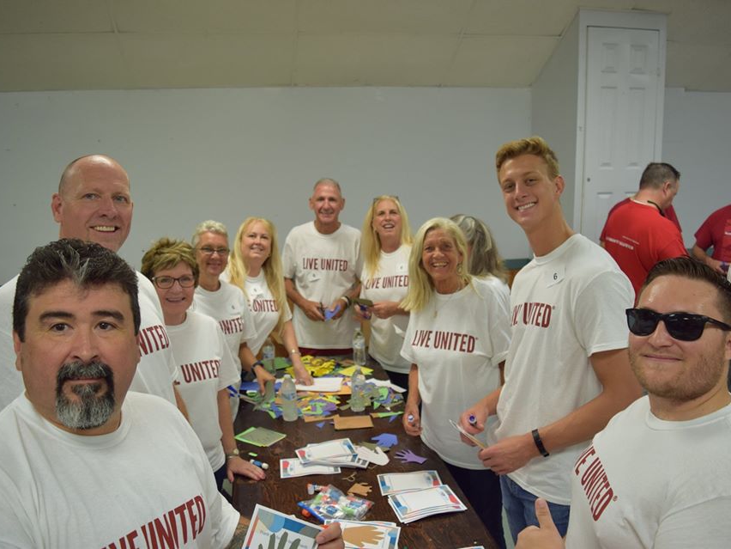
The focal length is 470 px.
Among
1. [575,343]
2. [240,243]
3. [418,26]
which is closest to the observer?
[575,343]

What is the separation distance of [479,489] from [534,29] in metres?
3.81

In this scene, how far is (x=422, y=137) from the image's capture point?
4.87 metres

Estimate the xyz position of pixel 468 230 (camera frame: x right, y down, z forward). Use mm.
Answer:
(551, -235, 2521)

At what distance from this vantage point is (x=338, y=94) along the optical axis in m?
4.73

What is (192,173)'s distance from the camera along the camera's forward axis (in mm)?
4649

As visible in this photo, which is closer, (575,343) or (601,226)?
(575,343)

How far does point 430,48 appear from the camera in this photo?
4290 millimetres

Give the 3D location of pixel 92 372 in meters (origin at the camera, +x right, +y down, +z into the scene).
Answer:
(-0.57, 0.20, 1.00)

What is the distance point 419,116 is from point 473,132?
23.0 inches

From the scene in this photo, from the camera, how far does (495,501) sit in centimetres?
217

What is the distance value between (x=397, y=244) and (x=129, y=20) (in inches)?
110

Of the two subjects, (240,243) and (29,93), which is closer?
(240,243)

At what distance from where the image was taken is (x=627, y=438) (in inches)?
42.2

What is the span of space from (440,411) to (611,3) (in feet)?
12.4

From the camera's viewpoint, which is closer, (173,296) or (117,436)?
(117,436)

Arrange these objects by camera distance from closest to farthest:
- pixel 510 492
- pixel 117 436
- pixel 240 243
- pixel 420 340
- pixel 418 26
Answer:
pixel 117 436
pixel 510 492
pixel 420 340
pixel 240 243
pixel 418 26

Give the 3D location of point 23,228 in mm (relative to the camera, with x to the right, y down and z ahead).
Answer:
(-3226, -438, 4518)

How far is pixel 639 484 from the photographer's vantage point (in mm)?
957

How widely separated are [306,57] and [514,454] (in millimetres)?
3856

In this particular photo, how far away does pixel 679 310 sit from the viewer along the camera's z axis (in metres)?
1.01

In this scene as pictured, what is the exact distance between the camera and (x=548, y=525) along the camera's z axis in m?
1.26

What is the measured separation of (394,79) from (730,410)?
437 centimetres
